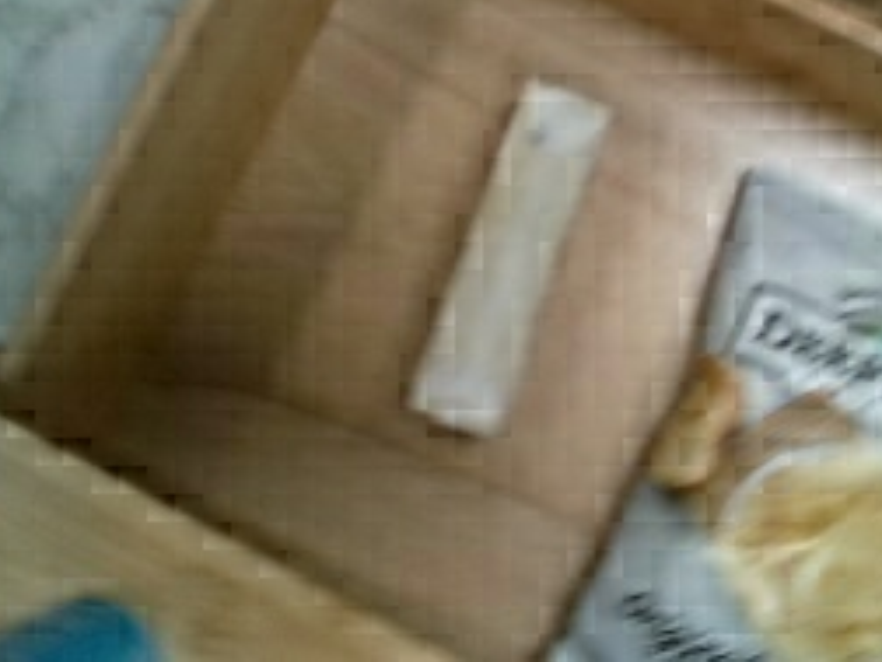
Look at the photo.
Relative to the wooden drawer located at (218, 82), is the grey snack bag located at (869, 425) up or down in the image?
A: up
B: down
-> B
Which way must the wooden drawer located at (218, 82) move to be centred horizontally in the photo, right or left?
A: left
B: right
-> B
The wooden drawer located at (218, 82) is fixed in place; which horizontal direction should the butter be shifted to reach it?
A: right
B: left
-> B
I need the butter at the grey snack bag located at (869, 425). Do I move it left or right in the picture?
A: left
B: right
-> B
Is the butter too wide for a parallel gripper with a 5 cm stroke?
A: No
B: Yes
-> A
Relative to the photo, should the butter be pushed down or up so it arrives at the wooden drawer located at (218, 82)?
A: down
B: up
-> B
